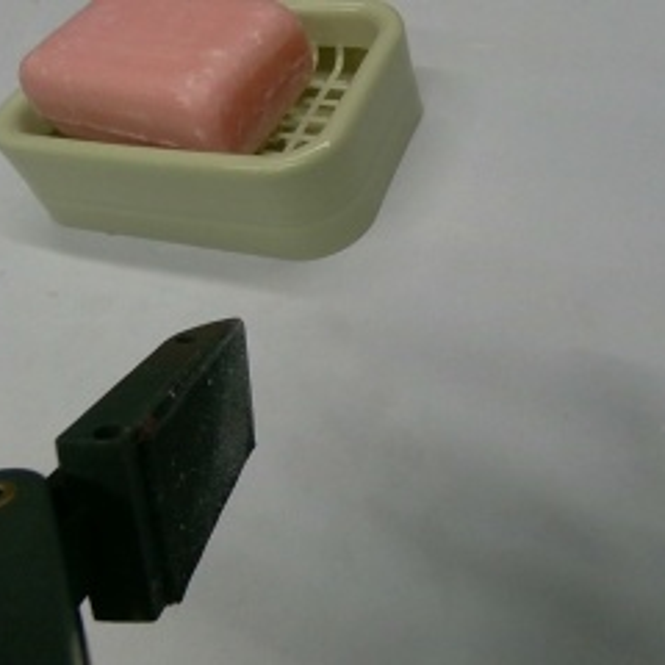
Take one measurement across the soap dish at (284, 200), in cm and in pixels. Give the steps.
Actual span ≈ 12.5 cm
Opposite edges: (52, 212), (416, 95)
Span in pixels = sqrt((416 - 52)^2 + (212 - 95)^2) = 382 px
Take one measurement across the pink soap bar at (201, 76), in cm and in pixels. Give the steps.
Actual span ≈ 8.4 cm
Opposite edges: (20, 76), (308, 76)
Span in pixels = 308 - 20 = 288 px
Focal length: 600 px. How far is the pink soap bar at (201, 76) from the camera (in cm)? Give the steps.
Depth = focal length * actual span / span in pixels = 600 * 8.4 / 288 = 17.5 cm
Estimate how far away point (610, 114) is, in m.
0.196
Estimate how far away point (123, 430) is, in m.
0.065
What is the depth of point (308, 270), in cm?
17.7
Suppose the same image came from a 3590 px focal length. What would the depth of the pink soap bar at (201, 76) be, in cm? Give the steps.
Depth = focal length * actual span / span in pixels = 3590 * 8.4 / 288 = 104.7 cm
